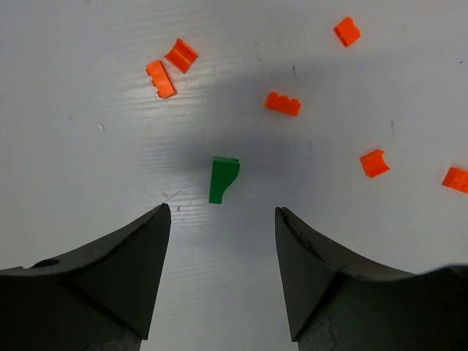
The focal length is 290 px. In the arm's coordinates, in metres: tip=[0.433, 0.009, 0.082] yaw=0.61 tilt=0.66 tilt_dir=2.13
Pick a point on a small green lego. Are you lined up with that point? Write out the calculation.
Small green lego: at (224, 171)
Where the gripper would land if lowered straight down: (222, 184)
Gap right in the picture ~ 0.002 m
Gap up in the picture ~ 0.010 m
Picture right, in the arm's axes = (cos(yaw), sin(yaw)) = (cos(0.61), sin(0.61)) = (0.820, 0.573)
Picture up, in the arm's axes = (-sin(yaw), cos(yaw)) = (-0.573, 0.820)
Move = gap right * picture right + gap up * picture up = 0.002 * (0.820, 0.573) + 0.010 * (-0.573, 0.820) = (-0.004, 0.009) m
Goal = tip + move = (0.433, 0.009) + (-0.004, 0.009) = (0.429, 0.018) m
Distance to move = sqrt((-0.004)**2 + 0.009**2) = 0.010 m
Lined up (within 0.02 m)? 0.010 < 0.02, so yes
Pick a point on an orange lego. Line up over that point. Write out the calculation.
Orange lego: at (183, 55)
Where the gripper would land if lowered straight down: (222, 184)
Gap right in the picture ~ -0.026 m
Gap up in the picture ~ 0.088 m
Picture right, in the arm's axes = (cos(yaw), sin(yaw)) = (cos(0.61), sin(0.61)) = (0.820, 0.573)
Picture up, in the arm's axes = (-sin(yaw), cos(yaw)) = (-0.573, 0.820)
Move = gap right * picture right + gap up * picture up = -0.026 * (0.820, 0.573) + 0.088 * (-0.573, 0.820) = (-0.072, 0.057) m
Goal = tip + move = (0.433, 0.009) + (-0.072, 0.057) = (0.361, 0.066) m
Distance to move = sqrt((-0.072)**2 + 0.057**2) = 0.092 m
Already lined up (within 0.02 m)? 0.092 >= 0.02, so no
